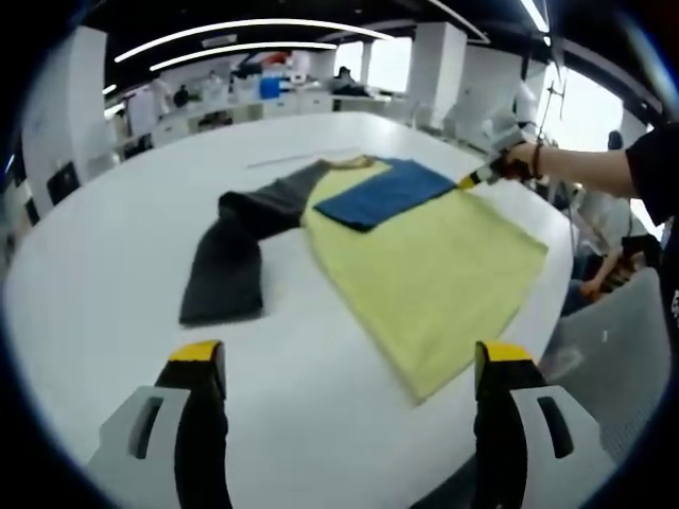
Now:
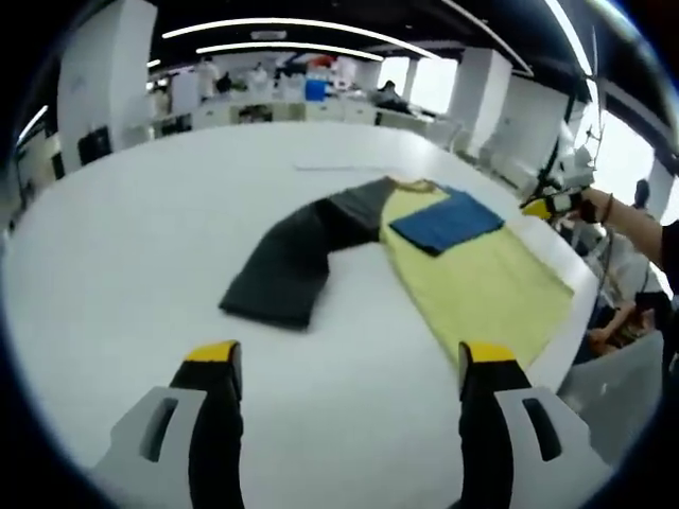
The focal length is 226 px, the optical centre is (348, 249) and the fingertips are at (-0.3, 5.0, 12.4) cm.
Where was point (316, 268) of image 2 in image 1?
[249, 259]
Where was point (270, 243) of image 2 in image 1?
[208, 244]
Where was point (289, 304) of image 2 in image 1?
[228, 299]
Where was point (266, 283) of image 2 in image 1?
[212, 284]
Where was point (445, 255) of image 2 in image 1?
[377, 229]
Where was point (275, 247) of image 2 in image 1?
[213, 247]
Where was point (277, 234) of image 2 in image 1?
[217, 234]
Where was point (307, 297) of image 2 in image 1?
[242, 289]
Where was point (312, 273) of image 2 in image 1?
[246, 264]
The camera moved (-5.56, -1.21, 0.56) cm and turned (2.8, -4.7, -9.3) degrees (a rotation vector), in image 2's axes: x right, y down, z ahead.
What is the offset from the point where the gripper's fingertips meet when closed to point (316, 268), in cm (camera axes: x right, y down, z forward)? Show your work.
Match in image 1: (249, 259)
Lens distortion: too large to triangulate
Depth ≈ 22.9 cm
Right of the camera = (x − centre x) × depth / focal length = (316 − 348) × 22.9 / 226 = -3.2 cm
Down from the camera = (y − centre y) × depth / focal length = (268 − 249) × 22.9 / 226 = 1.9 cm
Offset = (right, down, depth) − fingertips = (-3.2, 1.9, 22.9) − (-0.3, 5.0, 12.4) = (-2.9, -3.1, 10.5) cm
Between the fingers? no
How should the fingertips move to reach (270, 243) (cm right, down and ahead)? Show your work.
Match in image 1: (208, 244)
Lens distortion: too large to triangulate
Depth ≈ 24.7 cm
Right of the camera ≈ -8.9 cm
Down from the camera ≈ -0.8 cm
Offset = (right, down, depth) − fingertips = (-8.9, -0.8, 24.7) − (-0.3, 5.0, 12.4) = (-8.6, -5.8, 12.3) cm
Between the fingers? no
